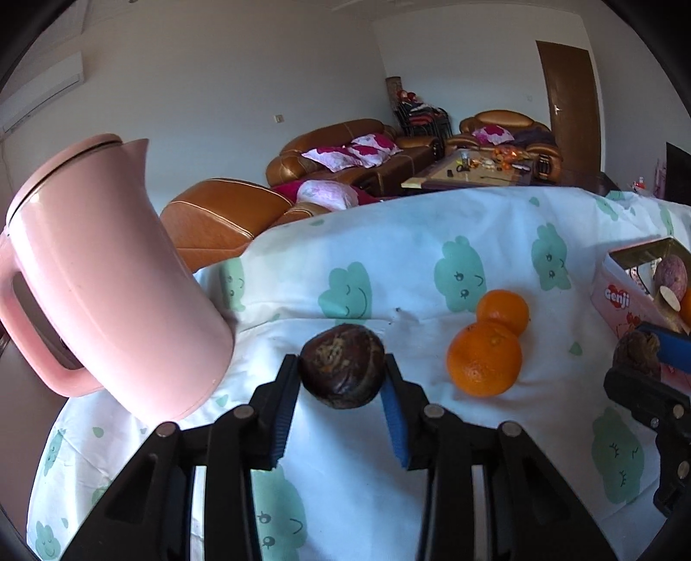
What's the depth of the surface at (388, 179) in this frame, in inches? Somewhere near 83 in.
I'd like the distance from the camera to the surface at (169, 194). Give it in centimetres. Approximately 167 cm.
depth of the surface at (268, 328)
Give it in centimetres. About 22 cm from the camera.
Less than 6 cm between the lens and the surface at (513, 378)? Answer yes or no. no
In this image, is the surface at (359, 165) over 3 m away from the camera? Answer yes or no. no
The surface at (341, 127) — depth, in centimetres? Estimated at 258 cm.
